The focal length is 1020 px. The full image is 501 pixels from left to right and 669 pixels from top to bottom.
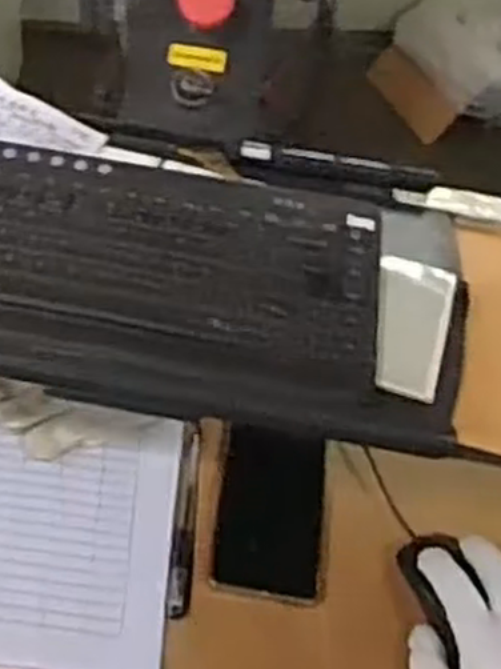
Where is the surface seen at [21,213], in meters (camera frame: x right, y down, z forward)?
(-0.141, -0.074, 0.618)

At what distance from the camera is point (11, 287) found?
0.59 m

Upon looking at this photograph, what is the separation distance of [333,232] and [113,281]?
0.14 meters

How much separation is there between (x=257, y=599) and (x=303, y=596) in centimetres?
3.1

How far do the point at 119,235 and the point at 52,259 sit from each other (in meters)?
0.04

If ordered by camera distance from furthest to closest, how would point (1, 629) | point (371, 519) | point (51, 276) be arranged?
1. point (371, 519)
2. point (1, 629)
3. point (51, 276)

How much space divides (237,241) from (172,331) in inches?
2.95

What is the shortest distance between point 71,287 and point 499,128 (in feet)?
5.54

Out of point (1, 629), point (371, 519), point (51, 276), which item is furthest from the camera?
point (371, 519)

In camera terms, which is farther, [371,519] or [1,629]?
[371,519]

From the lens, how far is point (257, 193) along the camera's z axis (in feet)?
2.18

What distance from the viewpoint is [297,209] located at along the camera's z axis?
2.187ft

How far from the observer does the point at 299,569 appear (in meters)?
0.72

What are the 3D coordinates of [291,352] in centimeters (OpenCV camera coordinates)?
(2.2, 1.0, 59.6)

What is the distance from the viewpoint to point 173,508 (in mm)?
739

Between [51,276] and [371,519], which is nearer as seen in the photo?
[51,276]

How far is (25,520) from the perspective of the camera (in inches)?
28.51

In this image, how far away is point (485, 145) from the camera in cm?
213.8

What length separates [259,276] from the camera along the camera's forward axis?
0.62m

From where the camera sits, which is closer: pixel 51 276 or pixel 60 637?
pixel 51 276

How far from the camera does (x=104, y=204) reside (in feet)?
2.07

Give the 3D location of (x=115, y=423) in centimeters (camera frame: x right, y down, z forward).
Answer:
(-10.2, 6.7, 76.8)

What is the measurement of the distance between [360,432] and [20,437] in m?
0.28
